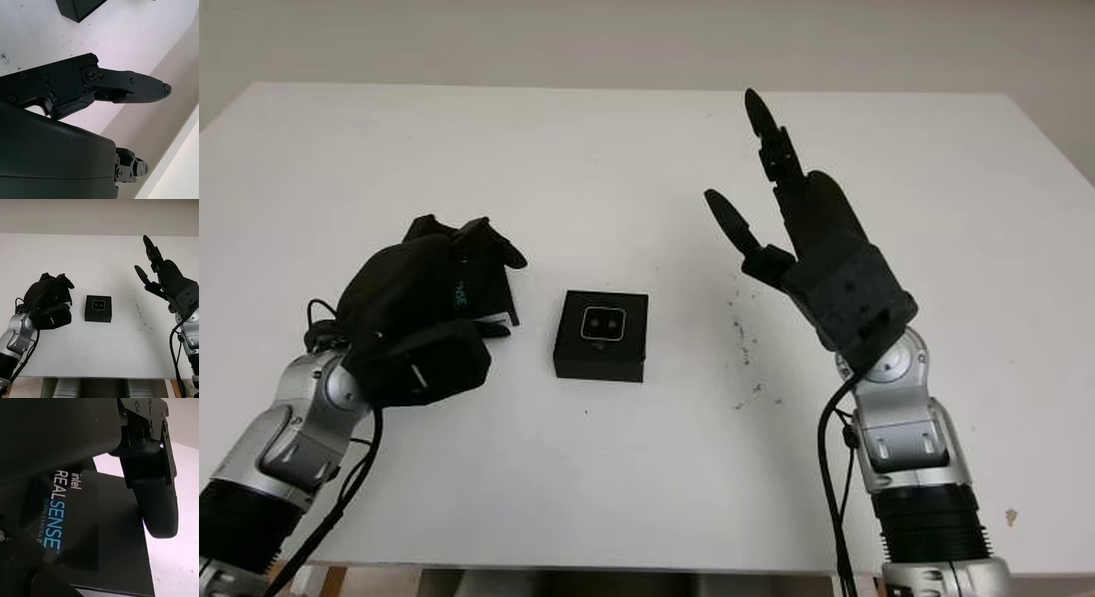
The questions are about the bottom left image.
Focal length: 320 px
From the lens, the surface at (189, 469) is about 35.1 cm away.
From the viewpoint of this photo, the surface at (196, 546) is 22.7 cm away.
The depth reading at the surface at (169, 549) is 21.5 cm.
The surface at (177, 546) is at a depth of 22.1 cm.
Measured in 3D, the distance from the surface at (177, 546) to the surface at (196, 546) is 1.6 cm.
